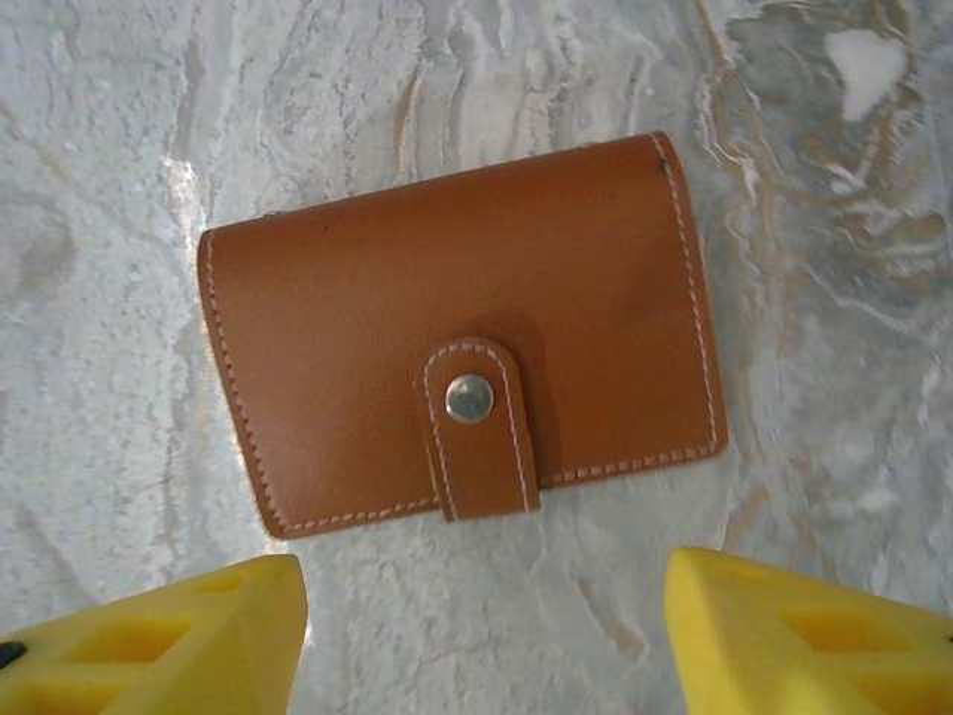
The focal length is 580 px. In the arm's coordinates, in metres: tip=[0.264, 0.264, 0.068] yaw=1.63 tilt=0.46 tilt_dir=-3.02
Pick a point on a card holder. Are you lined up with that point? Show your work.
Card holder: pixel (344, 326)
Spot straight below the gripper: (488, 525)
Gap right in the picture: about -0.029 m
Gap up in the picture: about 0.043 m
Picture right, in the arm's axes = (cos(yaw), sin(yaw)) = (cos(1.63), sin(1.63)) = (-0.059, 0.998)
Picture up, in the arm's axes = (-sin(yaw), cos(yaw)) = (-0.998, -0.059)
Move = gap right * picture right + gap up * picture up = -0.029 * (-0.059, 0.998) + 0.043 * (-0.998, -0.059) = (-0.041, -0.031) m
New position = tip + move = (0.264, 0.264) + (-0.041, -0.031) = (0.223, 0.233) m
Length of the move = sqrt((-0.041)^2 + (-0.031)^2) = 0.051 m
Lined up (within 0.02 m)? 0.051 >= 0.02, so no
